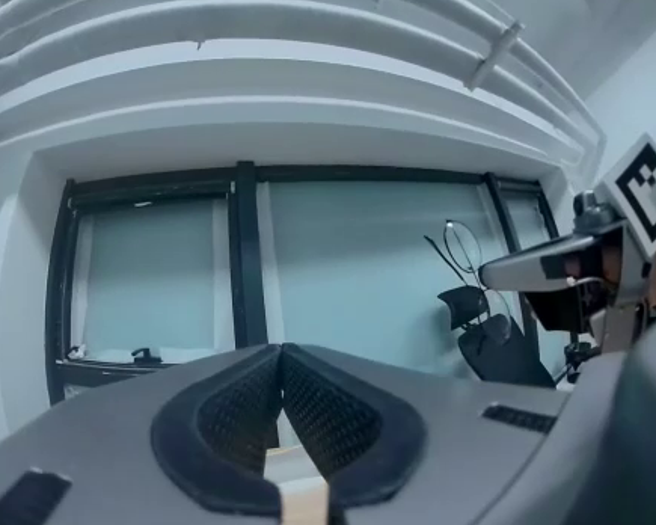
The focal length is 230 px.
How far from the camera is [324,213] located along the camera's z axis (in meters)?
1.105

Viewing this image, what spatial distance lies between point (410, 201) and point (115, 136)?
147.3 centimetres

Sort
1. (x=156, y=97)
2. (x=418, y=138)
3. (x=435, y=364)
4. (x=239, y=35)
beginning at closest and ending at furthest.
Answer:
1. (x=239, y=35)
2. (x=156, y=97)
3. (x=418, y=138)
4. (x=435, y=364)

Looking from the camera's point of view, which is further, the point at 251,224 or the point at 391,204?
the point at 391,204

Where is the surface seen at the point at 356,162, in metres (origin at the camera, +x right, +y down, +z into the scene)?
(0.161, -0.516, 1.125)

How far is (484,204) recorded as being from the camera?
1.510 meters

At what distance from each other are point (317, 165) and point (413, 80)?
0.631 m

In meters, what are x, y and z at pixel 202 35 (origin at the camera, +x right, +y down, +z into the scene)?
(-0.372, -0.744, 0.456)

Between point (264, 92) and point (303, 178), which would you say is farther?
point (303, 178)

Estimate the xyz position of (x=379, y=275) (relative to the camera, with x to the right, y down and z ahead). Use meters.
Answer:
(0.250, 0.063, 1.123)

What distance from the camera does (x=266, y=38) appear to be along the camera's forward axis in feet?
1.785

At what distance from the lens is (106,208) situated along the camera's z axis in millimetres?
724

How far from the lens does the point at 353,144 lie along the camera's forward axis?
3.148 ft

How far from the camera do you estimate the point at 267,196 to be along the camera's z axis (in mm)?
1030

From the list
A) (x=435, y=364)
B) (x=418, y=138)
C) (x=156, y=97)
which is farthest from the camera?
(x=435, y=364)

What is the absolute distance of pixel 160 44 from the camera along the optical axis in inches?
16.58

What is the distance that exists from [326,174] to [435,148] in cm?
59.9

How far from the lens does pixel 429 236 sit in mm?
1273

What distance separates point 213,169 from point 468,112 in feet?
4.770

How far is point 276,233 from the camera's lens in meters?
1.011

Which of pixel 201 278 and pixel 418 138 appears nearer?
pixel 201 278

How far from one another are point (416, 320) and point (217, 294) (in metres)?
0.952

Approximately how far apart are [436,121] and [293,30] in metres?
0.830
